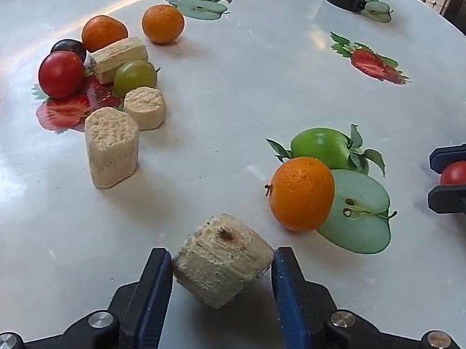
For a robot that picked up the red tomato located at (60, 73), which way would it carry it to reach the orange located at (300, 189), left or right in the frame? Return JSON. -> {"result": "right"}
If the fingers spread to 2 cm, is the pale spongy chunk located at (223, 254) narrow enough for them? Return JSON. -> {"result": false}
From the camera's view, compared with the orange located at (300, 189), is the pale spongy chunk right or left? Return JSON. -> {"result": "left"}
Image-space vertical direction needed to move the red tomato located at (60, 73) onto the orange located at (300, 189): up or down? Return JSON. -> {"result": "down"}
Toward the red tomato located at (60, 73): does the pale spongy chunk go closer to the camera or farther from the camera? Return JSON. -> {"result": "farther"}
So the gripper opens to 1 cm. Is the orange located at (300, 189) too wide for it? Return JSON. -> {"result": true}
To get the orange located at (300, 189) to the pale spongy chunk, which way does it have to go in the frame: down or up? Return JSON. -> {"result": "down"}
